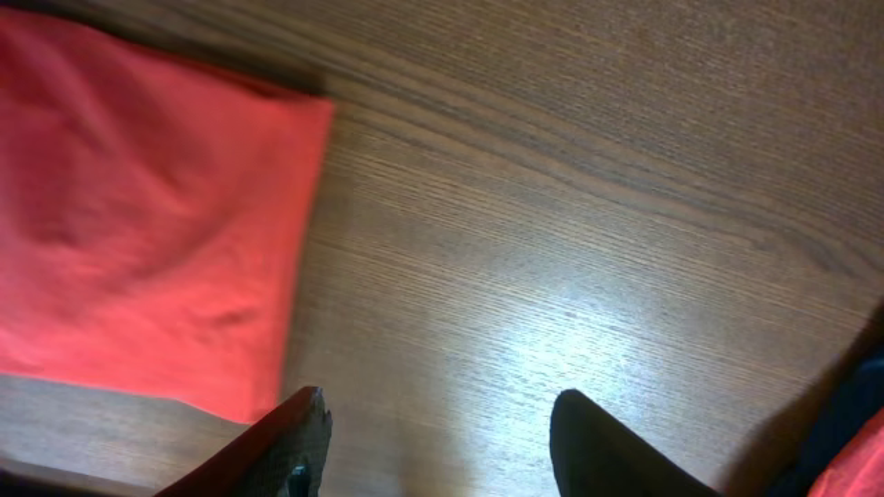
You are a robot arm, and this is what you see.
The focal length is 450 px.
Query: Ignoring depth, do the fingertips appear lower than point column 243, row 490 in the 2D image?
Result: no
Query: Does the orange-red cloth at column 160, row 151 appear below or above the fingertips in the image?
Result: above
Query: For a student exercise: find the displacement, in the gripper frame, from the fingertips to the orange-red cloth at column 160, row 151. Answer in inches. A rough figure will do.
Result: 6 left; 1 up; 6 forward
